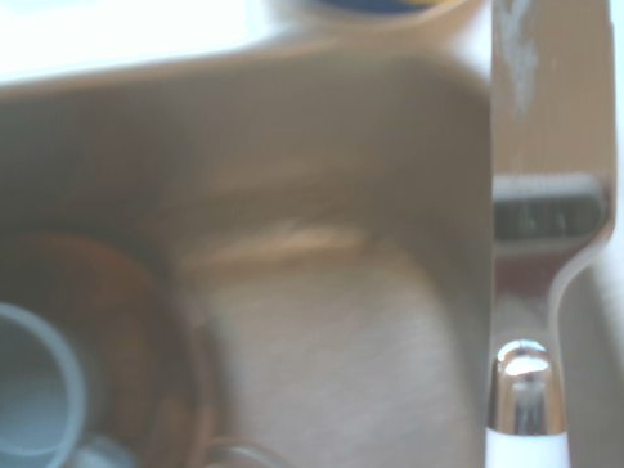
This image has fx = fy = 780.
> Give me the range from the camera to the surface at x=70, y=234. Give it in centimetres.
45.2 centimeters
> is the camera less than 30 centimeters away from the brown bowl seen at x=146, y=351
no
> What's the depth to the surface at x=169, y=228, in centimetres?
45.6 centimeters
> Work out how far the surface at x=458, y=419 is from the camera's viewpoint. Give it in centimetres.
43.5 centimeters
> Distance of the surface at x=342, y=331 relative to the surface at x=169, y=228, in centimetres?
11.7 centimeters
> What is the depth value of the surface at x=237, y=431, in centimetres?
44.5 centimeters
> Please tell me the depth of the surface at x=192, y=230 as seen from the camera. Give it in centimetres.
45.6 centimeters
